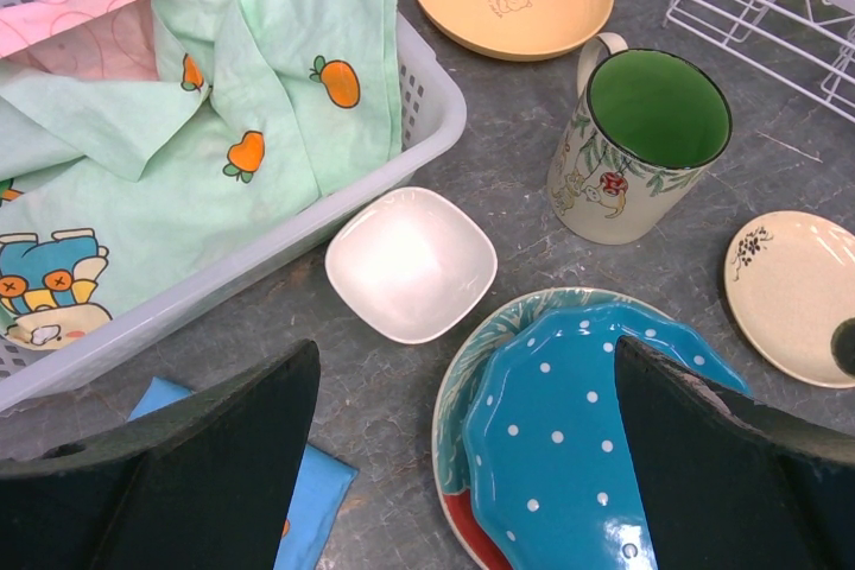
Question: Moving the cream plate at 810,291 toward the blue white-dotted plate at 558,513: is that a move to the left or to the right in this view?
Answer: Left.

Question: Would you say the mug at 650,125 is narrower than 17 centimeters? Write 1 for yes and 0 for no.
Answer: 1

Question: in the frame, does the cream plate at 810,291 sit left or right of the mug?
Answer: Right.

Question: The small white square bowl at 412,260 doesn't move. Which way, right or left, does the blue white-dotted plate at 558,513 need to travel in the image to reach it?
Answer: Left.

